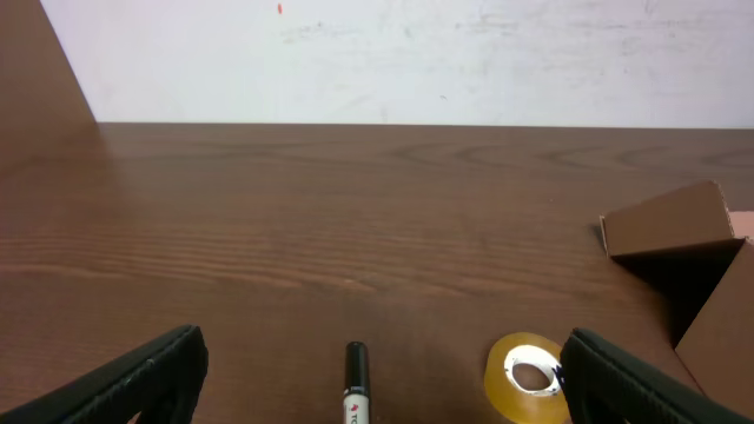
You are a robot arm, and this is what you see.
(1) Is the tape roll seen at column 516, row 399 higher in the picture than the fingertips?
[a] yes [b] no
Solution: b
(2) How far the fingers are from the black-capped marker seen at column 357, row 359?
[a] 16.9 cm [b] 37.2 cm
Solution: a
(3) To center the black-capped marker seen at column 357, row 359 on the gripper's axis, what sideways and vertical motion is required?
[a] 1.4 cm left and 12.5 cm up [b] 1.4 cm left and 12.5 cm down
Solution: b
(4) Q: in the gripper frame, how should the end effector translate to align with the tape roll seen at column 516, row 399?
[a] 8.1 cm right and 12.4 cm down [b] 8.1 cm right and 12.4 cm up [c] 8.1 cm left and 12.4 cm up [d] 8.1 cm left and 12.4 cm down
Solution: a
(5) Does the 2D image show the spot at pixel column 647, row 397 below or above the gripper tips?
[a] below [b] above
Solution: a
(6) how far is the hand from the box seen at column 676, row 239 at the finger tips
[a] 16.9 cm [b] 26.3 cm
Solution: b
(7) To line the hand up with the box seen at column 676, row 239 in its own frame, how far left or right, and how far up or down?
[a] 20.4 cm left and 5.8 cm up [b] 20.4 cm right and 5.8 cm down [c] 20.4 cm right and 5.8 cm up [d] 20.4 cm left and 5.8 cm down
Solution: b
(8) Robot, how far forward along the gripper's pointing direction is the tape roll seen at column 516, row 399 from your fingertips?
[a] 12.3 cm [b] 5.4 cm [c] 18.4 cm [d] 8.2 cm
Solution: d
